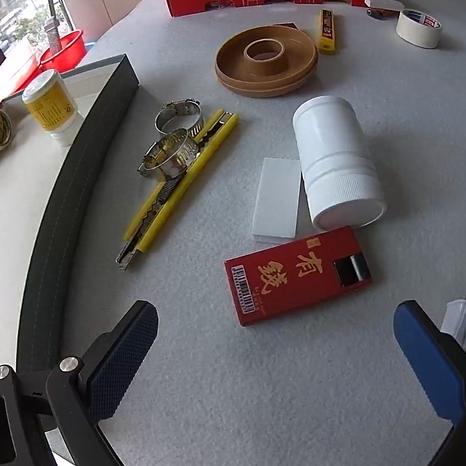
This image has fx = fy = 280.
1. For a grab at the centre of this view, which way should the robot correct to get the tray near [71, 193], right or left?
left
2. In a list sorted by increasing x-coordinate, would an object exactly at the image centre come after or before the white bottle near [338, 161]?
before
